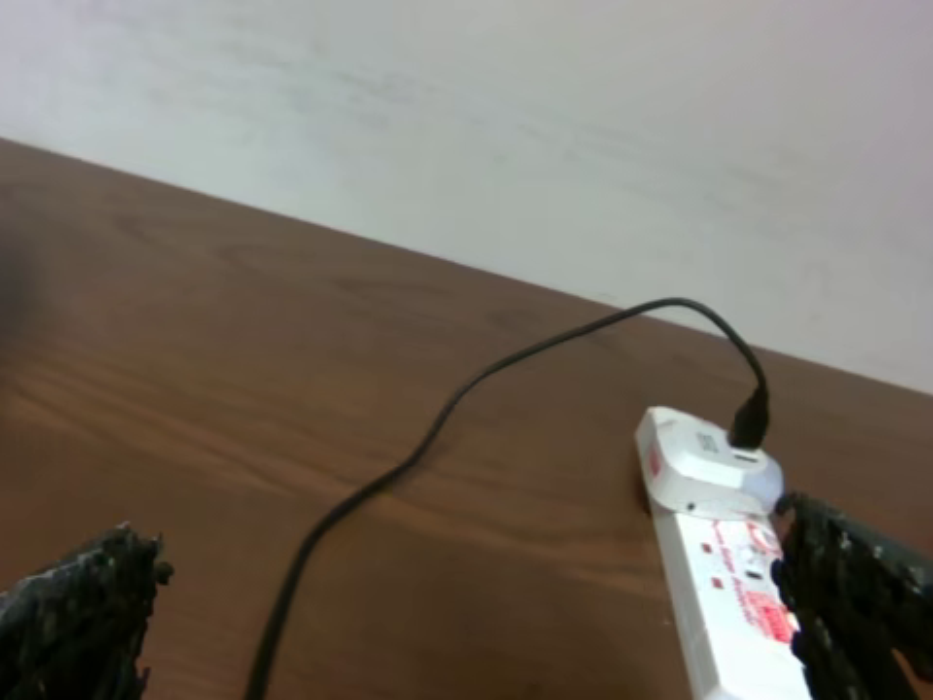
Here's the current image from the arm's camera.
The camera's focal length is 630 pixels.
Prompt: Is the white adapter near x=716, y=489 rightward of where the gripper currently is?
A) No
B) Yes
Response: B

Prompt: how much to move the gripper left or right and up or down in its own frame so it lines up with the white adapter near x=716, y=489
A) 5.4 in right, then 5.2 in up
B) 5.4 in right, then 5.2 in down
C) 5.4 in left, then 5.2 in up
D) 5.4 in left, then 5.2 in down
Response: B

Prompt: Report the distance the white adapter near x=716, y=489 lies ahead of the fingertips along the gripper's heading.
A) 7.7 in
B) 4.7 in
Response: A

